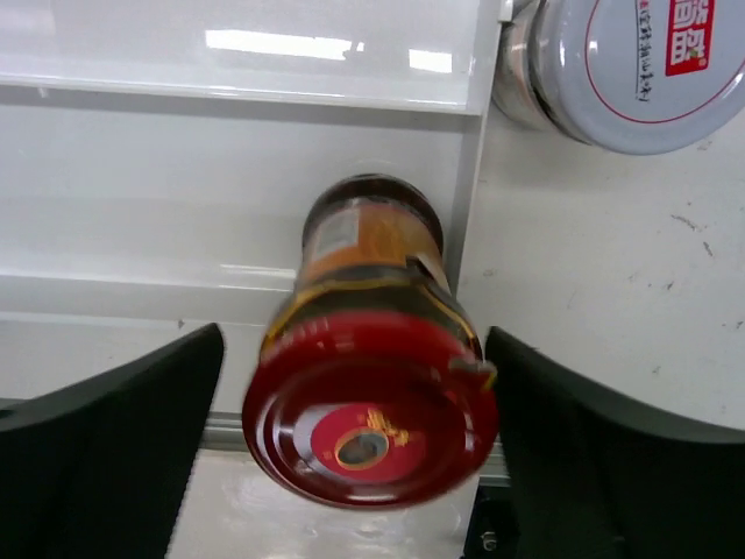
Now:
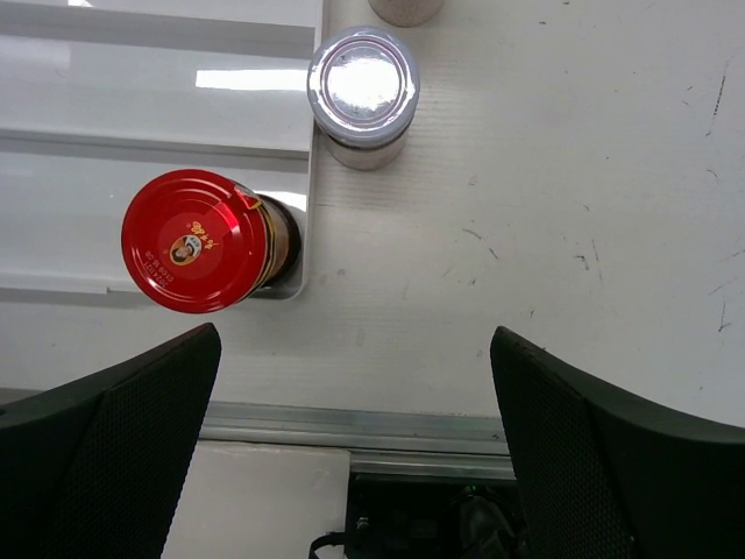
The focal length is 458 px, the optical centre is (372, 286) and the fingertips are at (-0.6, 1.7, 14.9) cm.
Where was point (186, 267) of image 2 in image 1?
[366, 472]
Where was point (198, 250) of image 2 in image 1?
[384, 450]
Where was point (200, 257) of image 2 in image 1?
[388, 459]
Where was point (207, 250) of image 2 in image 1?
[400, 449]
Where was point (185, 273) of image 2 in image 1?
[364, 479]
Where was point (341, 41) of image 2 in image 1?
out of view
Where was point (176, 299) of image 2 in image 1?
[347, 497]
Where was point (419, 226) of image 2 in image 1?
[608, 211]
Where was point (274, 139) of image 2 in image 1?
[402, 80]
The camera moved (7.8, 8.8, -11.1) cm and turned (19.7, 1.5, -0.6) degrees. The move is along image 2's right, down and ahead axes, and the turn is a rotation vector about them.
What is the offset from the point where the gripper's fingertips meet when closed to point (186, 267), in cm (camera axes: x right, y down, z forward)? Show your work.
In image 1: (366, 472)
Lens distortion: small
With the camera's turn undone = (366, 472) rotated by (-19.7, -1.5, 0.6) degrees = (348, 696)
Disparity in y = 696 - 267 = 429 px
Pixels from centre = 696 - 286 = 410 px
Depth = (focal length · move down - pixels from centre · move ahead) / disparity = (458 · 8.8 - 410 · (-11.1)) / 429 = (4030.4 - (-4551)) / 429 = 8581.4 / 429 = 20.0 cm
Right of the camera = (x - centre x) · depth / focal length = (186 - 372) · 20.0 / 458 = -8.1 cm
Down from the camera = (y - centre y) · depth / focal length = (267 - 286) · 20.0 / 458 = -0.8 cm
From the fingertips = (right, down, depth) - fingertips = (-8.1, -0.8, 20.0) - (-0.6, 1.7, 14.9) = (-7.5, -2.5, 5.1) cm
Between the fingers? no
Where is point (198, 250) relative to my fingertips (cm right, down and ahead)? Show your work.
In image 1: (384, 450)
Lens distortion: small
With the camera's turn undone = (384, 450) rotated by (-19.7, -1.5, 0.6) degrees = (370, 662)
Disparity in y = 662 - 250 = 412 px
Pixels from centre = 662 - 286 = 376 px
Depth = (focal length · move down - pixels from centre · move ahead) / disparity = (458 · 8.8 - 376 · (-11.1)) / 412 = (4030.4 - (-4173.6)) / 412 = 8204 / 412 = 19.9 cm
Right of the camera = (x - centre x) · depth / focal length = (198 - 372) · 19.9 / 458 = -7.6 cm
Down from the camera = (y - centre y) · depth / focal length = (250 - 286) · 19.9 / 458 = -1.6 cm
From the fingertips = (right, down, depth) - fingertips = (-7.6, -1.6, 19.9) - (-0.6, 1.7, 14.9) = (-7.0, -3.3, 5.0) cm
Between the fingers? no
